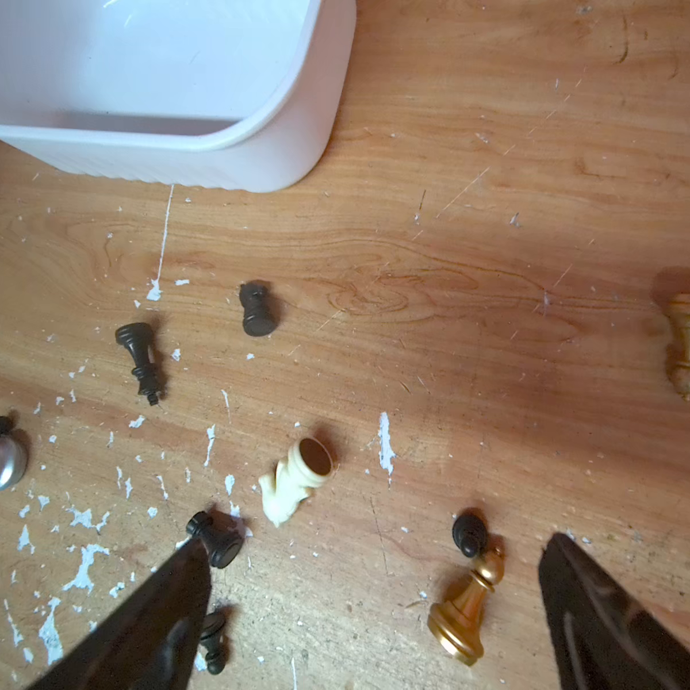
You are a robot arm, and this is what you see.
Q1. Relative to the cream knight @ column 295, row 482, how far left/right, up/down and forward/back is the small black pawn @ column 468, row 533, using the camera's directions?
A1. Right by 8.2 centimetres, down by 1.7 centimetres, back by 1.4 centimetres.

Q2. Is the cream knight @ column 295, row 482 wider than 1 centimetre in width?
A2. Yes.

